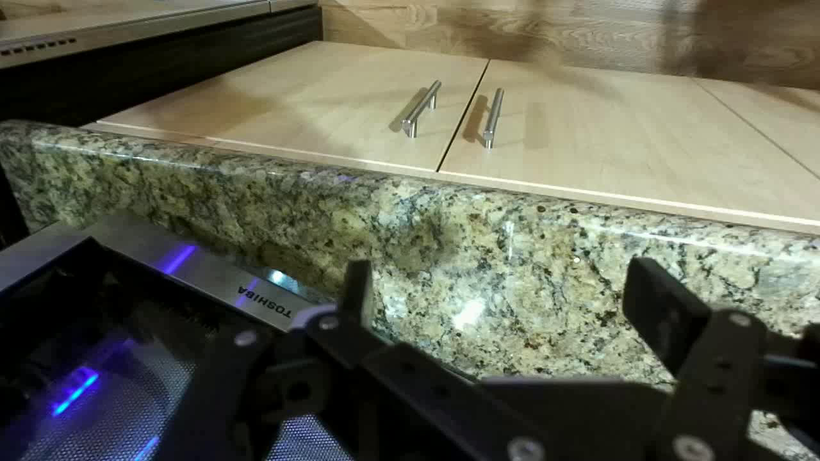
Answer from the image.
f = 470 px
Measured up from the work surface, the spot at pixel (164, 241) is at 4.0 centimetres.
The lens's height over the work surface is 33.3 centimetres.
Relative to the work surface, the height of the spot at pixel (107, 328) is 10.9 centimetres.
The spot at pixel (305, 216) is 0.0 centimetres above the work surface.
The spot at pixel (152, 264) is 7.0 centimetres above the work surface.
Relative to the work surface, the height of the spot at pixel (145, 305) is 7.9 centimetres.
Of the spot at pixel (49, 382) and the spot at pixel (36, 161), the spot at pixel (49, 382) is higher.
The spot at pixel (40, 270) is 13.3 centimetres above the work surface.
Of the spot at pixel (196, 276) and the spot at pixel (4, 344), the spot at pixel (4, 344) is higher.
